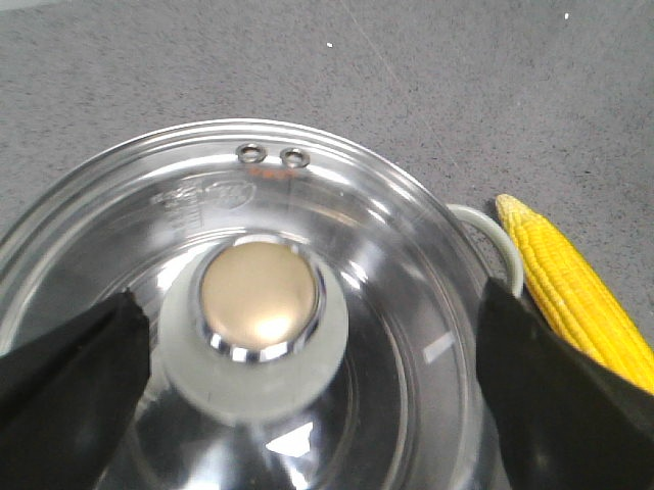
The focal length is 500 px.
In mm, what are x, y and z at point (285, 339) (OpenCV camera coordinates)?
(-13, 37, 159)

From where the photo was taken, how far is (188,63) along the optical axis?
481mm

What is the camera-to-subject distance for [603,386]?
71 millimetres

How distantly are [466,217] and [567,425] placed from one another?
21.2 cm

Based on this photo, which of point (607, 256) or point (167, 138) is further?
point (607, 256)

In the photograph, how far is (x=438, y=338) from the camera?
25.7 cm

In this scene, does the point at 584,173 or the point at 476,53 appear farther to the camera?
the point at 476,53

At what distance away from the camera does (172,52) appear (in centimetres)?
48.5

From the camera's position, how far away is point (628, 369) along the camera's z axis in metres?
0.341

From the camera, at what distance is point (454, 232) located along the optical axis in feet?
0.837

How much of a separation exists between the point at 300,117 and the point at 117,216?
0.250m

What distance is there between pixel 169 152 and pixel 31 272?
83 millimetres

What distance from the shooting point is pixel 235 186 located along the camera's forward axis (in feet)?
0.893

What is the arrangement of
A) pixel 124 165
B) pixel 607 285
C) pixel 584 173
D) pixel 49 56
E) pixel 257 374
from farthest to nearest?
1. pixel 584 173
2. pixel 49 56
3. pixel 607 285
4. pixel 124 165
5. pixel 257 374

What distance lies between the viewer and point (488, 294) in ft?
0.335

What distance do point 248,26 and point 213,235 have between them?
0.317m

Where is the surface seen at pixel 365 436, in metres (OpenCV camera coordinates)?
(0.020, 0.115, 0.271)

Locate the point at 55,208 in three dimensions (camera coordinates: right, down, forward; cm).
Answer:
(-12.4, -0.6, 23.0)

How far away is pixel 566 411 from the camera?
0.250 feet

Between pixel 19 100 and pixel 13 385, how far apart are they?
0.438 meters

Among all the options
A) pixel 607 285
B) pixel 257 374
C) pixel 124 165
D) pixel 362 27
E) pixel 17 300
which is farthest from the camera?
pixel 362 27

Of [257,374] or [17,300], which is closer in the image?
[257,374]

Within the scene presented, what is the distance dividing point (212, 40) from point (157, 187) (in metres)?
0.297
